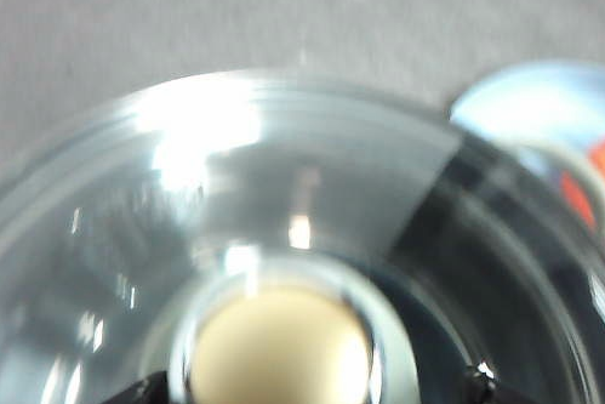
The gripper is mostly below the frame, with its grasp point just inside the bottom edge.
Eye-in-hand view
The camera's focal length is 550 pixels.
How far are you from the knob @ column 281, row 363? Measure from the fingertips. I need it in m.
Close to 0.021 m.
